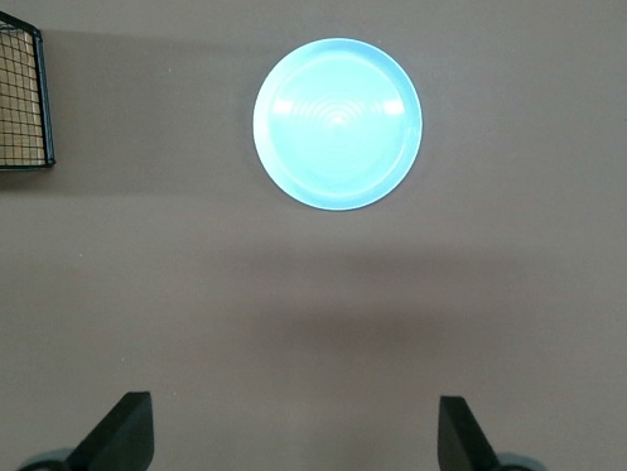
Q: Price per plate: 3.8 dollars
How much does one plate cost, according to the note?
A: 3.8 dollars
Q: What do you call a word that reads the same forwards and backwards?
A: A palindrome
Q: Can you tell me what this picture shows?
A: Two dark gripper fingers reach in over a plain grey-brown surface that holds a round, pale blue disc, with the corner of a black wire mesh container at the left edge.
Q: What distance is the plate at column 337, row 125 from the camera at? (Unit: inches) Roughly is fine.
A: Looks like 22 inches.
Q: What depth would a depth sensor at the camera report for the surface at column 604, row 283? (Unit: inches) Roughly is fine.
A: Maybe 22 inches.
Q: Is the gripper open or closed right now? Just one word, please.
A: Open
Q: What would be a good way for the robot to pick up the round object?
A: Grip it gently by its rim and keep it level while lifting.
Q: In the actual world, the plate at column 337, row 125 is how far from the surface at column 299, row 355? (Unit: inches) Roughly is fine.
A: About 11 inches.
